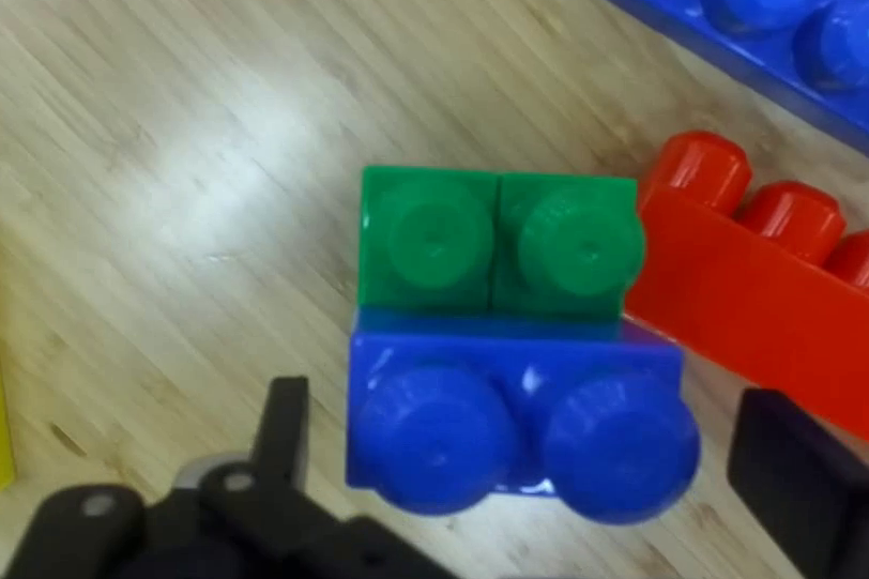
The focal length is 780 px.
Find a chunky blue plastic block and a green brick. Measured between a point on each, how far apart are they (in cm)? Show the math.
Chunky blue plastic block: at (516, 406), depth ≈ 14.7 cm
Green brick: at (573, 240), depth ≈ 16.7 cm
Offset in the image plane ≈ 3.6 cm
Depth offset = 16.7 - 14.7 = 2.0 cm
Total distance = √(offset in the image plane² + depth offset²) = √(3.6² + 2.0²) = 4.1 cm
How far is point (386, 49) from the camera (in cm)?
25.0
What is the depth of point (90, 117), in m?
0.255
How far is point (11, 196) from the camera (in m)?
0.261
